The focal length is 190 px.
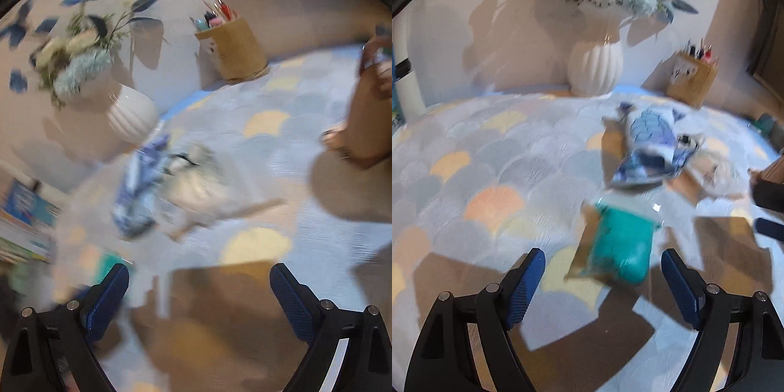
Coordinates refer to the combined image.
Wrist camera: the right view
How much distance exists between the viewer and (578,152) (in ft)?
0.611

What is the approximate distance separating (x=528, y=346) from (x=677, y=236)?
0.142m

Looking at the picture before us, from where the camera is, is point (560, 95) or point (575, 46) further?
point (560, 95)

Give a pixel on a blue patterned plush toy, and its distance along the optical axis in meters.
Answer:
(649,147), 0.141 meters

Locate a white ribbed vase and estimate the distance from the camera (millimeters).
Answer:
[594,69], 221 millimeters

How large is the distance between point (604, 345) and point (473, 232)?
0.125m

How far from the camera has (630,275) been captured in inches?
3.85

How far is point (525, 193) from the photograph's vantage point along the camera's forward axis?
0.151 metres

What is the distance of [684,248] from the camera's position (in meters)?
0.135

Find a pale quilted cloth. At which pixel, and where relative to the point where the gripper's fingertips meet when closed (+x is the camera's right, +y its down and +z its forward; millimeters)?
(489, 169), offset (-106, -65, 33)

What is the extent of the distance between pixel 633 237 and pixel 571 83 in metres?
0.260

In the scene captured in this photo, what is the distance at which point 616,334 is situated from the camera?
9.5 cm

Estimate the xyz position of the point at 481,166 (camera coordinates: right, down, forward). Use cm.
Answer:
(-10.8, -3.0, 16.3)

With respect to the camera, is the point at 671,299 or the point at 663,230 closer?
the point at 671,299

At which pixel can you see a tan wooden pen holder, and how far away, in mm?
(691, 79), 270 mm

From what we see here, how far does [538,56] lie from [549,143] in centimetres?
21.3

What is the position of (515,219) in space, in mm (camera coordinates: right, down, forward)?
(-57, 18, 136)

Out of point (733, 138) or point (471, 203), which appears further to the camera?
point (733, 138)

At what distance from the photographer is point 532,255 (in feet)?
0.336

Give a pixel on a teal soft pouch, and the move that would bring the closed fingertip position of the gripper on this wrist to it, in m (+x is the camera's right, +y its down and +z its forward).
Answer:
(622,244), offset (0.011, -0.010, -0.023)

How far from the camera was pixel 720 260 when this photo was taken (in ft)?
0.428

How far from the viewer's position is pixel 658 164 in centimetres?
14.1
